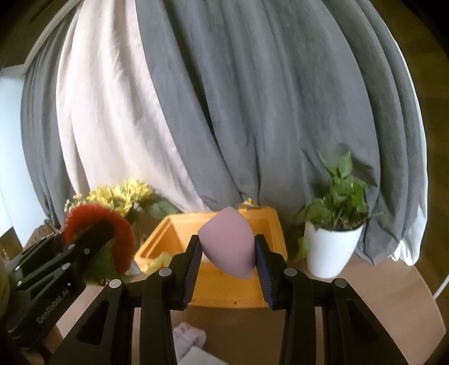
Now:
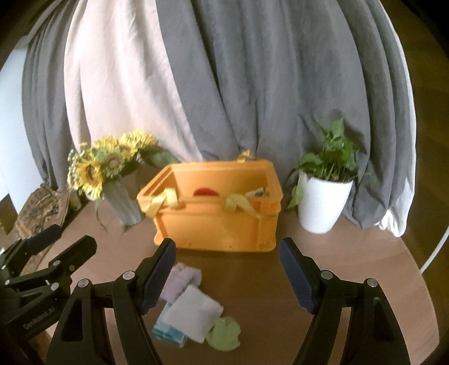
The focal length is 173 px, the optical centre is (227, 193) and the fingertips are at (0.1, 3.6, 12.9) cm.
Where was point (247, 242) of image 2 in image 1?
[253, 297]
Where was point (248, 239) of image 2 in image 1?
[254, 293]
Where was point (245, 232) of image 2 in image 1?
[250, 286]
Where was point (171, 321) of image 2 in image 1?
out of view
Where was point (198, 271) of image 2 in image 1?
[202, 332]
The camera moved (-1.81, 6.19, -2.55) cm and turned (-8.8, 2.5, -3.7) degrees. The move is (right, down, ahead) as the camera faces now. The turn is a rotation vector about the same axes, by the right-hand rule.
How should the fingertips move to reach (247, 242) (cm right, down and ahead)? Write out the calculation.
Same point in image 1: (253, 297)
Lens distortion: too large to triangulate
Depth ≈ 36.4 cm
Right of the camera ≈ 4.5 cm
Down from the camera ≈ 10.7 cm
Offset = (right, down, depth) − fingertips = (4.5, 10.7, 36.4) − (0.1, 3.6, 12.9) = (4.4, 7.1, 23.5) cm
Would the fingertips close on that exact spot? no
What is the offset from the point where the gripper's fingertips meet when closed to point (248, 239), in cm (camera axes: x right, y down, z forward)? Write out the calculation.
Same point in image 1: (254, 293)
Lens distortion: too large to triangulate
Depth ≈ 35.9 cm
Right of the camera ≈ 4.5 cm
Down from the camera ≈ 9.8 cm
Offset = (right, down, depth) − fingertips = (4.5, 9.8, 35.9) − (0.1, 3.6, 12.9) = (4.4, 6.2, 23.0) cm
Would the fingertips close on that exact spot? no
